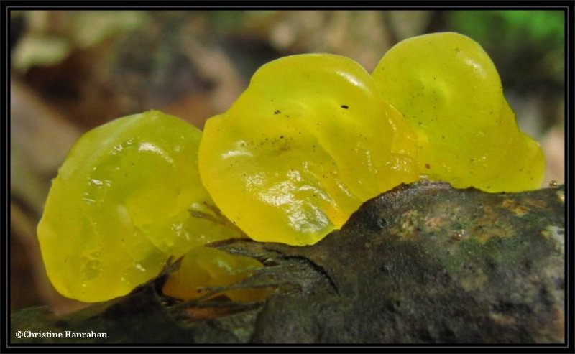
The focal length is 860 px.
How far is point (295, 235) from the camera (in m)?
0.079
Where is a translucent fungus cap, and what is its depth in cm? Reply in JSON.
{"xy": [305, 148], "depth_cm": 8.3}
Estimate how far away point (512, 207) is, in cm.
7.7
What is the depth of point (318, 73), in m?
0.082
